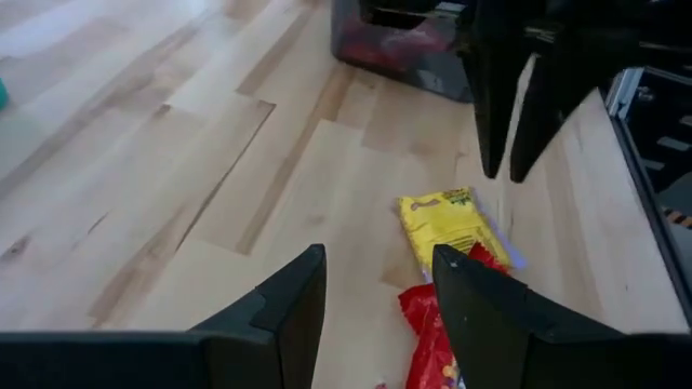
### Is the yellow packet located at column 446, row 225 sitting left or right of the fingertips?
right

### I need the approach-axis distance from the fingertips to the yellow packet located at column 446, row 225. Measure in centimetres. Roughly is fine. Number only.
14

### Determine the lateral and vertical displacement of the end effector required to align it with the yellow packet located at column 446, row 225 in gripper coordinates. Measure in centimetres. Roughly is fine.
6 right, 5 down

